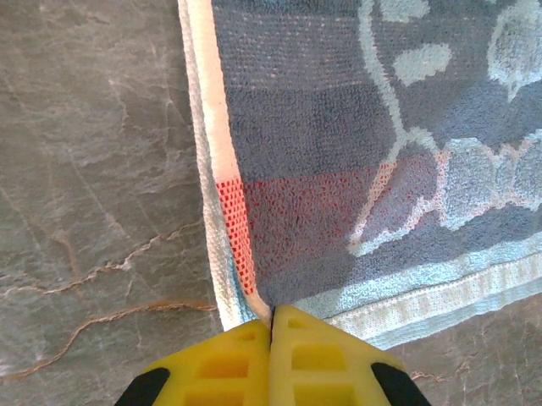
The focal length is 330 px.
Length of the straight line joining point (50, 207) and point (119, 190)?
A: 33mm B: 17mm
Answer: B
distance camera point (119, 190)
A: 91mm B: 140mm
Answer: A
Need the camera-distance difference: point (303, 286) minus point (321, 359).
A: 47mm B: 24mm
Answer: A
does point (329, 22) exceed 80mm in distance from the camera
A: Yes B: No
Answer: A
camera to point (50, 207) distance pls
A: 148mm B: 85mm
Answer: B
What's the front-to-back distance from point (91, 270) to point (465, 392), relative to the camera?
A: 47mm B: 80mm C: 137mm D: 234mm
Answer: B
How much is the distance from point (321, 359) to point (303, 286)?
A: 93mm B: 47mm
Answer: B
dist point (465, 392) to point (91, 270)?
A: 116mm B: 71mm C: 188mm D: 307mm
Answer: C
